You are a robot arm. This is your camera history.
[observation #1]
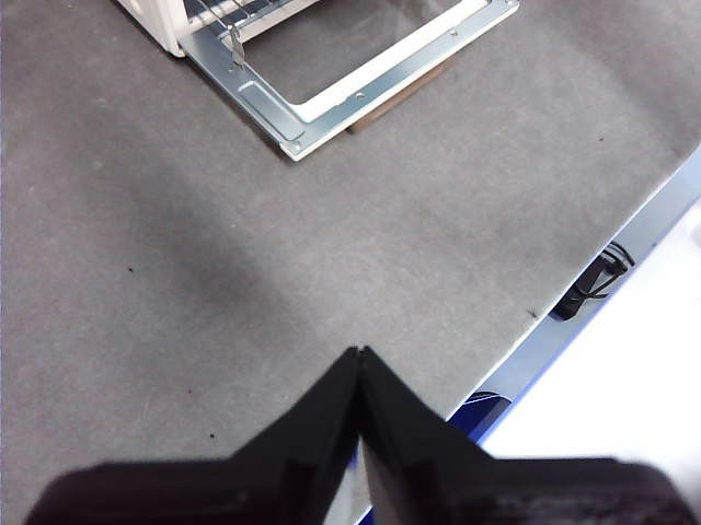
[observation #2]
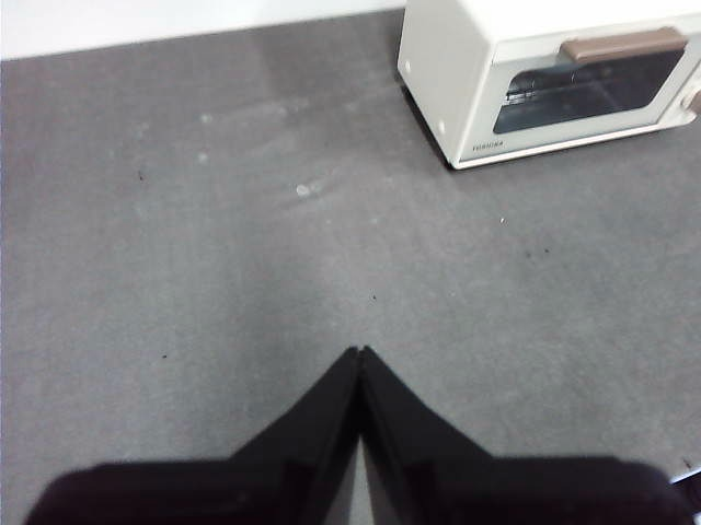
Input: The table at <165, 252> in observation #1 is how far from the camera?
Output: 40.6 centimetres
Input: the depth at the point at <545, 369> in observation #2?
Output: 50.1 centimetres
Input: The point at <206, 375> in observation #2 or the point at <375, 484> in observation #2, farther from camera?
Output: The point at <206, 375> in observation #2
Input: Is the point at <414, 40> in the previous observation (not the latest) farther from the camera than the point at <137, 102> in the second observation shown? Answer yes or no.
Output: No
